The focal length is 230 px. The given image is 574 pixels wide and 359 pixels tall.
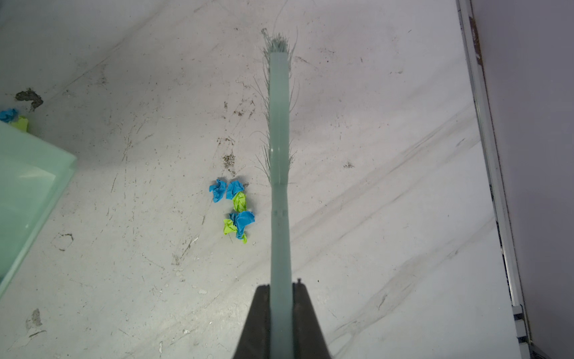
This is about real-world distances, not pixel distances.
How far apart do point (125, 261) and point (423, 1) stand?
51.3 cm

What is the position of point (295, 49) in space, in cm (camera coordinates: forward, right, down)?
(29.7, 1.0, -16.5)

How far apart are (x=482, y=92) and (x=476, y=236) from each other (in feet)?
0.70

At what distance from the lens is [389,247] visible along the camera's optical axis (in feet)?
1.00

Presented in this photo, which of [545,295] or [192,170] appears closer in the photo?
[192,170]

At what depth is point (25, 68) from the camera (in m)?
0.26

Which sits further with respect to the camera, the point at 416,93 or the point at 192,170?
the point at 416,93

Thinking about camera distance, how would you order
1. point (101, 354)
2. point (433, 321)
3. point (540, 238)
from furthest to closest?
point (540, 238) > point (433, 321) > point (101, 354)

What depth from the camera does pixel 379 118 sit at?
1.009ft

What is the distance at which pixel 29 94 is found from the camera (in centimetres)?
26.1

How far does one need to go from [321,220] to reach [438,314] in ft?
0.63

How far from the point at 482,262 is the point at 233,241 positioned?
0.33 metres

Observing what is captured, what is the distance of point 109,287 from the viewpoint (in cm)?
26.8

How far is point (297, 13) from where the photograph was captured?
11.72 inches

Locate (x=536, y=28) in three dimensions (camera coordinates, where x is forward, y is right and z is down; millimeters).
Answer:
(302, 330, -188)

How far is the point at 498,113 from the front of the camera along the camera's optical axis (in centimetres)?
36.3

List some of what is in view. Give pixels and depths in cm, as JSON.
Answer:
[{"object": "marble tabletop", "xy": [396, 233], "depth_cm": 30.7}]

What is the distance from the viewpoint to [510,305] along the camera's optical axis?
12.69 inches
